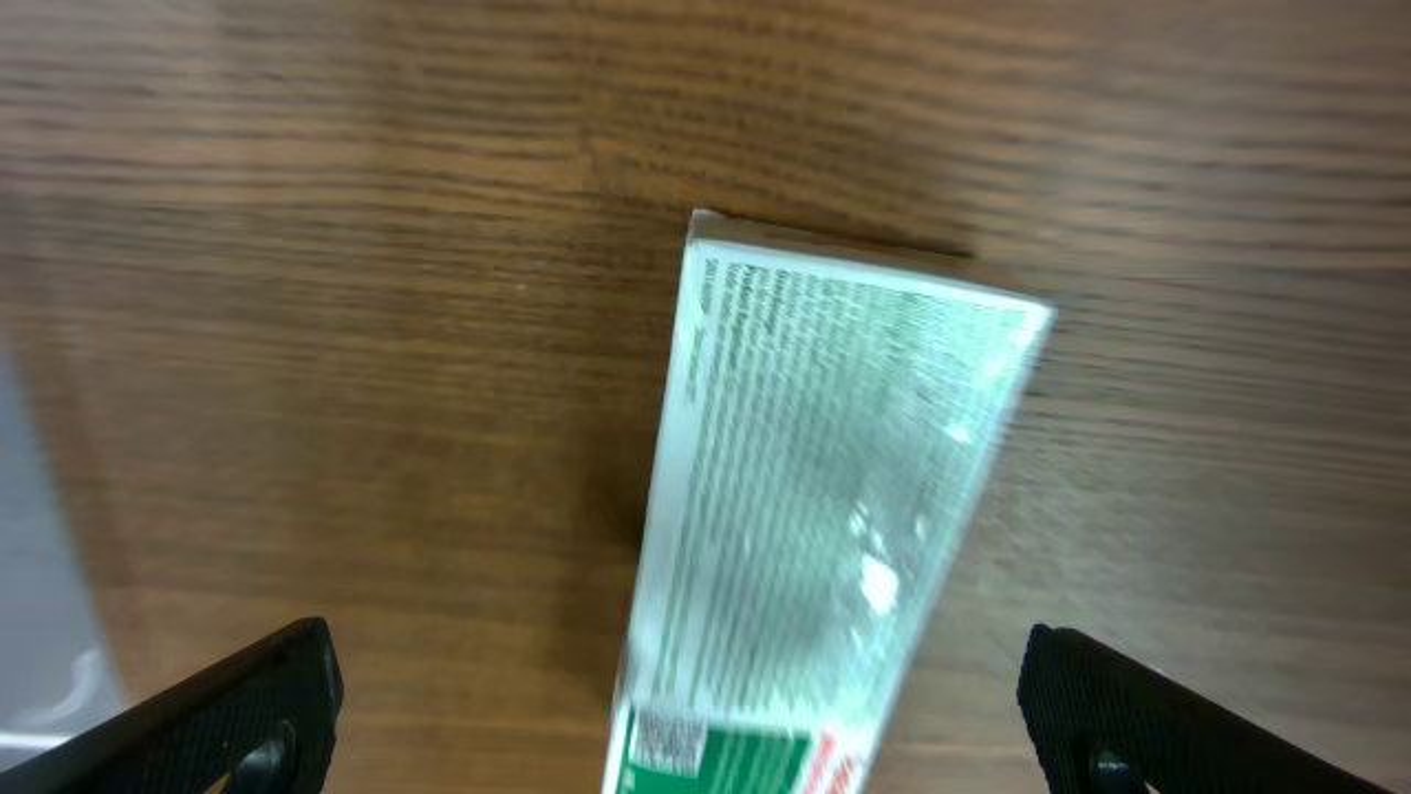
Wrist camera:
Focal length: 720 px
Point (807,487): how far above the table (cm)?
2.5 cm
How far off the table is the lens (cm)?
11.8 cm
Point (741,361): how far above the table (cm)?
2.5 cm
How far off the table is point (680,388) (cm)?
2.5 cm
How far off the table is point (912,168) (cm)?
0.0 cm
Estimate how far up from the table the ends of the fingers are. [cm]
4.8 cm
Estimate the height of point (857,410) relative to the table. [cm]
2.5 cm
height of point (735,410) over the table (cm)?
2.5 cm
